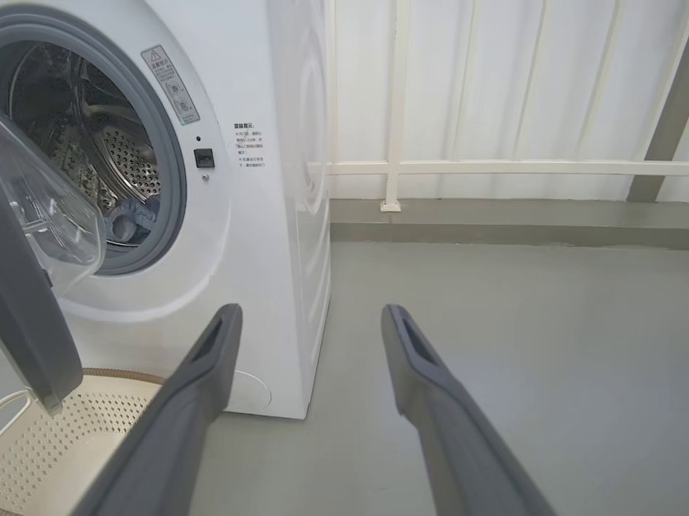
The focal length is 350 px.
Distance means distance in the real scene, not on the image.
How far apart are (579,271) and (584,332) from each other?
285 mm

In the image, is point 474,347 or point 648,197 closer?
point 474,347

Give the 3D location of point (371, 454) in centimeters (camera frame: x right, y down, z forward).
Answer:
(3.9, 29.5, 53.5)

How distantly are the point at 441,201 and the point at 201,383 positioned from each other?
1280 mm

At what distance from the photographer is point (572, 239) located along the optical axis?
1.13 m

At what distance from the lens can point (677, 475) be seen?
512 mm

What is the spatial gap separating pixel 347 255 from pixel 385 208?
0.21 m

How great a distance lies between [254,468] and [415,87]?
103.5cm

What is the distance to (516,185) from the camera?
124.9 centimetres

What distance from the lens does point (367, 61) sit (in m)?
1.01

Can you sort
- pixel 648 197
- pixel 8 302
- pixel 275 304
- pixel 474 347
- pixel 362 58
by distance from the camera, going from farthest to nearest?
pixel 648 197
pixel 362 58
pixel 474 347
pixel 275 304
pixel 8 302

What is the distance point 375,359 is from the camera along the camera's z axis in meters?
0.71

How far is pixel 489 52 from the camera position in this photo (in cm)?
101.0

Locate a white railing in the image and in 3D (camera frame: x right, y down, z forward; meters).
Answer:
[523, 169], at (0.534, -0.268, 1.124)

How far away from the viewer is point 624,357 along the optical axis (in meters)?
0.72

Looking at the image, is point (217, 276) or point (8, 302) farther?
point (217, 276)

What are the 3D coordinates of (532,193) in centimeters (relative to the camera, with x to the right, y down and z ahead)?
(62.7, -21.8, 126.4)

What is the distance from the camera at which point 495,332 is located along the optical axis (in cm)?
78.7
